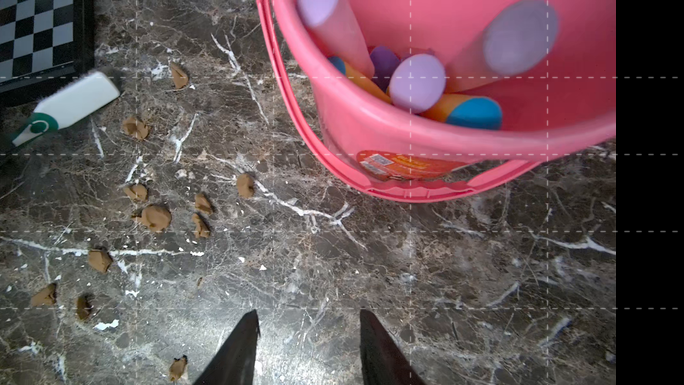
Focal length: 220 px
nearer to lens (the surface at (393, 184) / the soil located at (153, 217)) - The surface at (393, 184).
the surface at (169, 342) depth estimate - 25cm.
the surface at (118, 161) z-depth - 30cm.
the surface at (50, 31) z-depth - 31cm.
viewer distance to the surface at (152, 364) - 25cm.
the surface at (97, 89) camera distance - 30cm.
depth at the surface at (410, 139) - 9cm.
